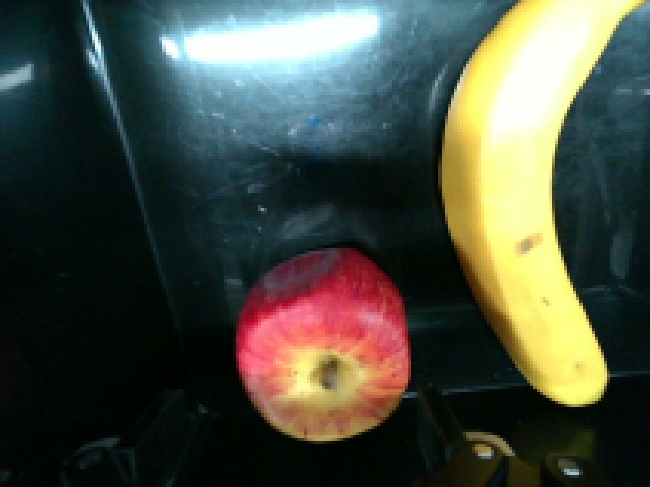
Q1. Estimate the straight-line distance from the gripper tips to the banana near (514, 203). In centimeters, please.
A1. 11.4 cm

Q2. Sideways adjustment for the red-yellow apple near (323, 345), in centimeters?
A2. 0.9 cm to the right

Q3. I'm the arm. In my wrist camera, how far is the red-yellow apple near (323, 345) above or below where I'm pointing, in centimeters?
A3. 3.2 cm up

